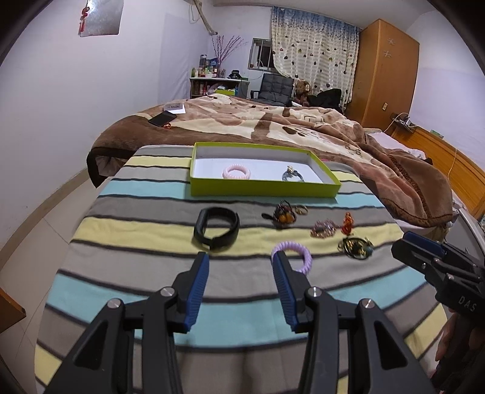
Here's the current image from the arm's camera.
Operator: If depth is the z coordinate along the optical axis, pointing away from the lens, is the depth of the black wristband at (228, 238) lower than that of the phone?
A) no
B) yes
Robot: B)
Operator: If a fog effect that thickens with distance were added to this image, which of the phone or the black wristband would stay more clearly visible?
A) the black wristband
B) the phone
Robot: A)
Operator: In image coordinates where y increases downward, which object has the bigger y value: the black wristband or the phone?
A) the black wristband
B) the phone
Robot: A)
